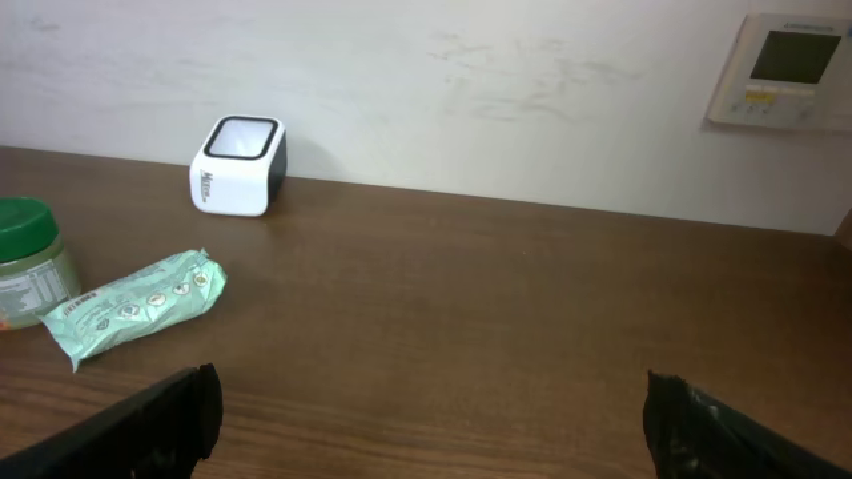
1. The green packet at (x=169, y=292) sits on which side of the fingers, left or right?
left
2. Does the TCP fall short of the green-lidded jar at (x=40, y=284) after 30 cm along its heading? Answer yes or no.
no
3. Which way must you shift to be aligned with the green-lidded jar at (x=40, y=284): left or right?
left
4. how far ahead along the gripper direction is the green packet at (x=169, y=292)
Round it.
~21 cm
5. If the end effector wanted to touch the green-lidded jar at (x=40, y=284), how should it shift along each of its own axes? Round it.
29 cm left, 9 cm down and 20 cm forward
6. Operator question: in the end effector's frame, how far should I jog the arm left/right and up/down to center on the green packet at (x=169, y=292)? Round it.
20 cm left and 11 cm down
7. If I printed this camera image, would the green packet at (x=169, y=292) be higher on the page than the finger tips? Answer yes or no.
yes
